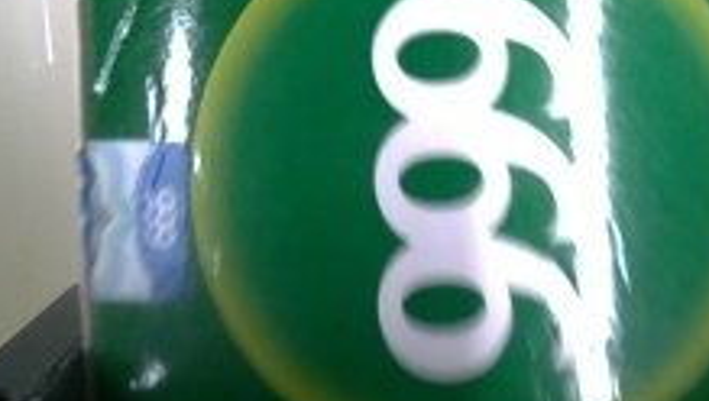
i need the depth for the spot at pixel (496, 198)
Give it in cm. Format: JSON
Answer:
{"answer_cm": 5.6}
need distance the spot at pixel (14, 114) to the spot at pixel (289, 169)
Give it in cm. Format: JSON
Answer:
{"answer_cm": 14.7}
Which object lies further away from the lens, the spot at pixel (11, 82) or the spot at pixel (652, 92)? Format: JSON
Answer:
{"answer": "spot at pixel (11, 82)"}
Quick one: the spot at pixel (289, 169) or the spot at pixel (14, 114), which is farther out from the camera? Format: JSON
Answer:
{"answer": "spot at pixel (14, 114)"}
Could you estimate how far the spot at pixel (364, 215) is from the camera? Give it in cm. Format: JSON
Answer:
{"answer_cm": 5.7}
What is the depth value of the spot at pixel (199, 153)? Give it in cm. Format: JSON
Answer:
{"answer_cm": 5.9}
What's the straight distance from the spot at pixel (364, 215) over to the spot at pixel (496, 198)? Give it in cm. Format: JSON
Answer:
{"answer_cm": 1.1}
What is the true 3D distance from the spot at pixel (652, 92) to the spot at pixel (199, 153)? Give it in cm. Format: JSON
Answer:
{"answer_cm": 3.7}
